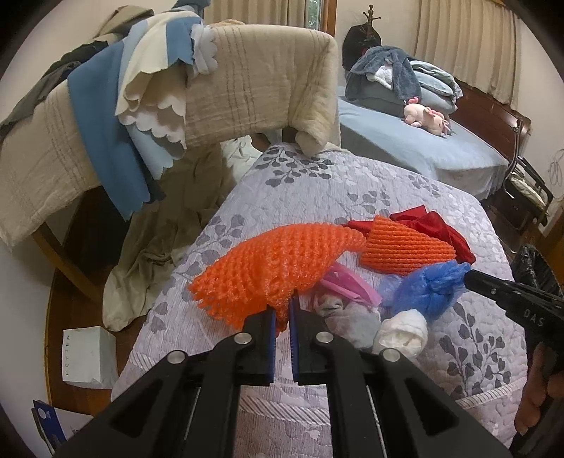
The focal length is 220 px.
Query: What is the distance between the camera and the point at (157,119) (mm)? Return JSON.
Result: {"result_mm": 269}
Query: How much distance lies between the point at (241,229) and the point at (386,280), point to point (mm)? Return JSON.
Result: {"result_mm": 200}
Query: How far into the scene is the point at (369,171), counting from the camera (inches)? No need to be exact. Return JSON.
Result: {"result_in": 17}
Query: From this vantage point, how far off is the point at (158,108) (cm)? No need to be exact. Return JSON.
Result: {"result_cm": 26}
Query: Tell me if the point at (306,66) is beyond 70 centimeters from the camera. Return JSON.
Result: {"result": false}
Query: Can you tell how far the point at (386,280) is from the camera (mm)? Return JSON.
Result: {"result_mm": 237}
